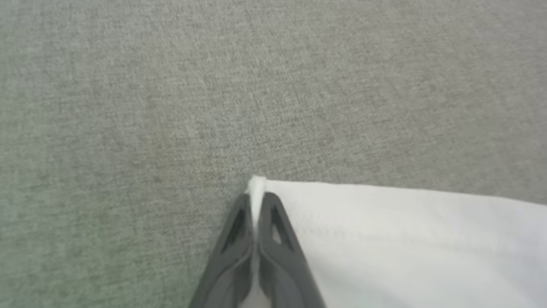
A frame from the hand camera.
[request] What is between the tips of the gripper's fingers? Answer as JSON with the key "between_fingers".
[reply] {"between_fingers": "corner of the white material"}
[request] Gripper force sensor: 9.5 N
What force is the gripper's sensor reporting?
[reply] The gripper's force sensor reads 9.5 N.
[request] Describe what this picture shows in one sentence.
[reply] A gripper with two dark fingers pinches the corner of a piece of white material that looks like cloth, over a grey woven surface.
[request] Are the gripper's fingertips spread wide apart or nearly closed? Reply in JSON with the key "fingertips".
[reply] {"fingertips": "nearly closed"}
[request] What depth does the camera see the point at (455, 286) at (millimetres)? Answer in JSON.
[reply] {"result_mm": 104}
